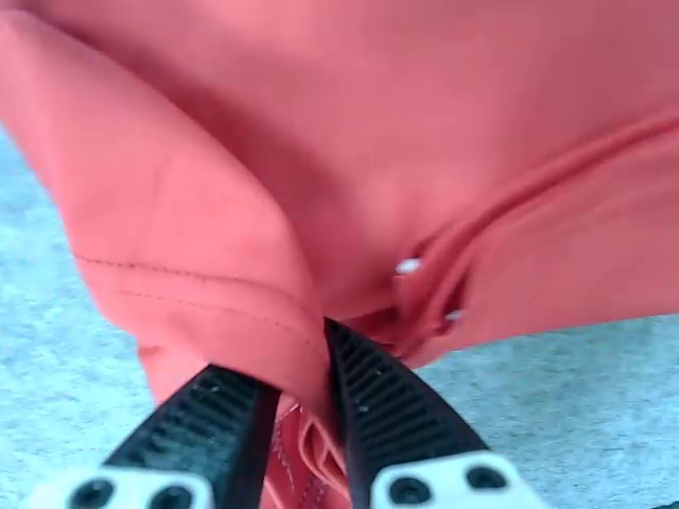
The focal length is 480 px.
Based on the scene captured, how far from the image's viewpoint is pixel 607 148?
0.434 ft

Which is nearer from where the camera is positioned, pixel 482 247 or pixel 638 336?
pixel 482 247

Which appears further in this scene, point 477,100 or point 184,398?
point 477,100

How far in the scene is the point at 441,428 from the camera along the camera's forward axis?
0.087 m

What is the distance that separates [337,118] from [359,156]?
12mm

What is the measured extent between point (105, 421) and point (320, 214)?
0.155m

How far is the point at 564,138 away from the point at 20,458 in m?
0.278

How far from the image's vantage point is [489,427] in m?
0.229

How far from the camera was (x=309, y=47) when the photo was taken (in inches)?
4.75

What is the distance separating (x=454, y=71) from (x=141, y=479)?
11.3 cm

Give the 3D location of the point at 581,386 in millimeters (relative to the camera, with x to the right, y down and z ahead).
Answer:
(112, 60, 213)

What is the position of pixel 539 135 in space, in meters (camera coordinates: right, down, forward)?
(0.058, -0.031, 0.132)

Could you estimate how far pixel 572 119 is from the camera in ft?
0.426

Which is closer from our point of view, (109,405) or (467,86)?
(467,86)

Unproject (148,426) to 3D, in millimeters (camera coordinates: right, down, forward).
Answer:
(-32, 32, 88)

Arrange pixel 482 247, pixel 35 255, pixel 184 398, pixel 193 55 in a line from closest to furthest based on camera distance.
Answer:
1. pixel 184 398
2. pixel 193 55
3. pixel 482 247
4. pixel 35 255

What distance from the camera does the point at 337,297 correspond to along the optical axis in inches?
6.31

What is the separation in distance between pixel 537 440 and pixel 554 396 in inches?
1.34

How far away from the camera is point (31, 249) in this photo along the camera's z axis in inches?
6.59

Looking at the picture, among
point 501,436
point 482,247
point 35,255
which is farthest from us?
point 501,436

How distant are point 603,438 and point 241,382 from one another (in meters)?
0.213

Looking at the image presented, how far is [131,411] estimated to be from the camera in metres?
0.219

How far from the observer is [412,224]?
0.482ft
